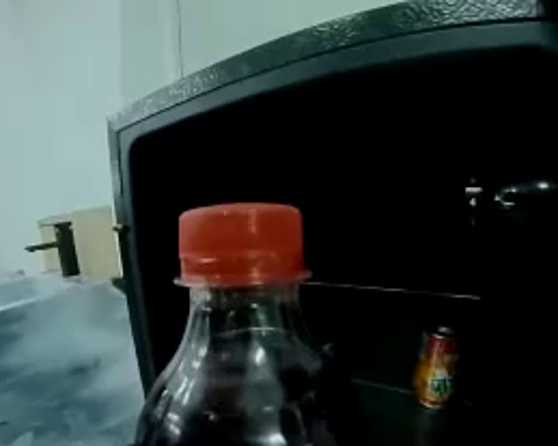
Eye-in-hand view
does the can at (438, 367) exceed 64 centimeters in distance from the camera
No
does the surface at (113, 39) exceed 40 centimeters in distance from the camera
Yes
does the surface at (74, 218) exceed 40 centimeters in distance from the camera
Yes
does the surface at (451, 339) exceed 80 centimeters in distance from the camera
No
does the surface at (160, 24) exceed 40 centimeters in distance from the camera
Yes
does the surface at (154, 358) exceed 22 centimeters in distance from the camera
Yes
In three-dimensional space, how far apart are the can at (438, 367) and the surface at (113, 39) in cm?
116.2
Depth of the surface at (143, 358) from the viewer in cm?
30.6
